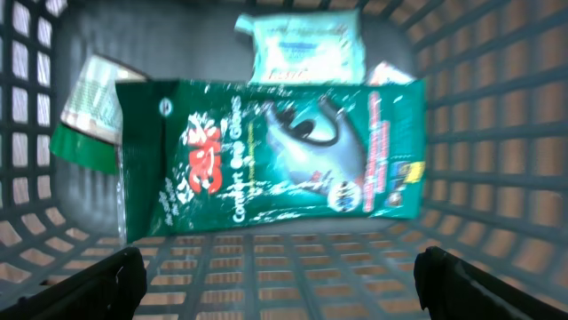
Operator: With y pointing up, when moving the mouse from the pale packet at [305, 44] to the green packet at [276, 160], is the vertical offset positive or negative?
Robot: Negative
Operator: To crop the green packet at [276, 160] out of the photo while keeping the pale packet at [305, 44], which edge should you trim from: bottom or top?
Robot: Bottom
